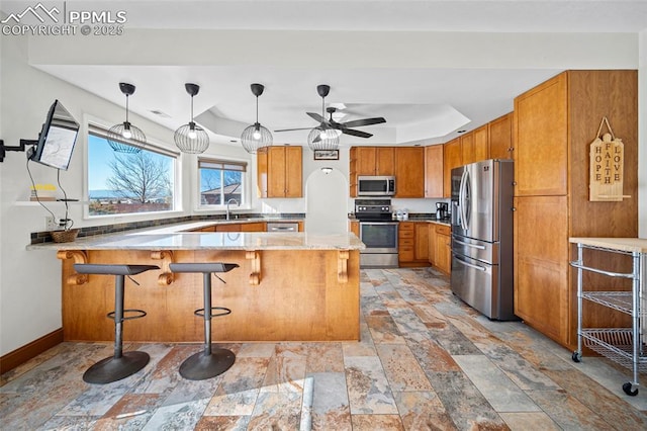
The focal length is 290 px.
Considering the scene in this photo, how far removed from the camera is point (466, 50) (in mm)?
2412

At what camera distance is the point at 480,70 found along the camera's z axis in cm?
244

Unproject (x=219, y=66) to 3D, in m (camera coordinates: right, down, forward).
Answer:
(-0.88, -1.26, 2.44)

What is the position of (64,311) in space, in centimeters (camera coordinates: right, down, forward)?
(-231, 85, 256)

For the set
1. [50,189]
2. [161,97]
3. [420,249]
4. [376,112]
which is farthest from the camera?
[420,249]

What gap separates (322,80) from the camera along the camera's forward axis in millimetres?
2688

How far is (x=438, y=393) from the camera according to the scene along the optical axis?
1861mm

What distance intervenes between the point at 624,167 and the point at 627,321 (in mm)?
1267

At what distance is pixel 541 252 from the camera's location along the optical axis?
105 inches

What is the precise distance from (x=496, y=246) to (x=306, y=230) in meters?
3.92

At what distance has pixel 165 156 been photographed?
4328mm

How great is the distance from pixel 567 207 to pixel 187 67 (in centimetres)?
340

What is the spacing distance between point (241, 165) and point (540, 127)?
4767mm

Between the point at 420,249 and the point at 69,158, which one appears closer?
the point at 69,158

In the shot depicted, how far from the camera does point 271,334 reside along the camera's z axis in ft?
8.40

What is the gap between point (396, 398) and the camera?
1807 millimetres

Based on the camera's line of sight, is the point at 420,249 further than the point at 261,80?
Yes

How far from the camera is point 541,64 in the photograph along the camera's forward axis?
239 cm

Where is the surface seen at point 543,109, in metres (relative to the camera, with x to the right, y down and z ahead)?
(2.00, -0.96, 2.62)

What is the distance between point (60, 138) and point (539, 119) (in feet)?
13.3

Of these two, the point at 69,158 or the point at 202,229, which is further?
the point at 202,229

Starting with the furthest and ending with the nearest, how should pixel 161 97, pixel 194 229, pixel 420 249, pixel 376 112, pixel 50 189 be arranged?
pixel 420 249 > pixel 376 112 > pixel 194 229 > pixel 161 97 > pixel 50 189

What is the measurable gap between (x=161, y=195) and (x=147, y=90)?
5.88ft
